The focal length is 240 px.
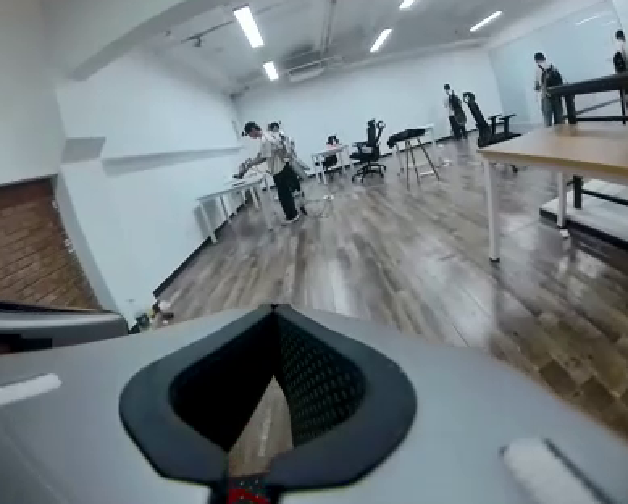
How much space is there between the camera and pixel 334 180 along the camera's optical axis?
18.146 ft

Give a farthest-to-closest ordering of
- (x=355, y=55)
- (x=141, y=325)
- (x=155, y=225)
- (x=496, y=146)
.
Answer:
(x=355, y=55) > (x=155, y=225) > (x=141, y=325) > (x=496, y=146)

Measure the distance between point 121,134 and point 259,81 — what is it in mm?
4304

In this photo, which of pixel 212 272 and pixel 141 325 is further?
pixel 212 272

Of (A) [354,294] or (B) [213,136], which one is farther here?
(B) [213,136]

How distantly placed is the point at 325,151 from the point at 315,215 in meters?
2.30

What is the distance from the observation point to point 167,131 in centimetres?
251.7

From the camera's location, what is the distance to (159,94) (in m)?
2.33

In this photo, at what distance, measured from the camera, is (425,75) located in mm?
4786

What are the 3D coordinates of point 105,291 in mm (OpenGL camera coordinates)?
(-1525, -391, -1466)

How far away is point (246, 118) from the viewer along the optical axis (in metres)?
5.14

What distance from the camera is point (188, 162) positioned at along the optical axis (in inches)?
122.08

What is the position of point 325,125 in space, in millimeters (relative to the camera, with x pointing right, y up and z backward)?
(345, 2992, -5275)

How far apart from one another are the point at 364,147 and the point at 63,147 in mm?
4713

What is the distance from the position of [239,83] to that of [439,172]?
4883mm

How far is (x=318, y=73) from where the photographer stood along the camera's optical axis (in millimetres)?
4724

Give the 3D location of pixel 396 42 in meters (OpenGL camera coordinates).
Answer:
(2.207, 4.773, -4.345)

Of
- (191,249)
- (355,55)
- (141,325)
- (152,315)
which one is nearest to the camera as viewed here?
(141,325)

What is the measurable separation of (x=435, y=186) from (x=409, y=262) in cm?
187.3

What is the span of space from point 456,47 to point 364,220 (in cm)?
580.6

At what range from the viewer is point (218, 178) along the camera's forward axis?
4177 mm

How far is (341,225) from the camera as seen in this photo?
114.31 inches

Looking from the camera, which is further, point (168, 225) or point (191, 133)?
point (191, 133)
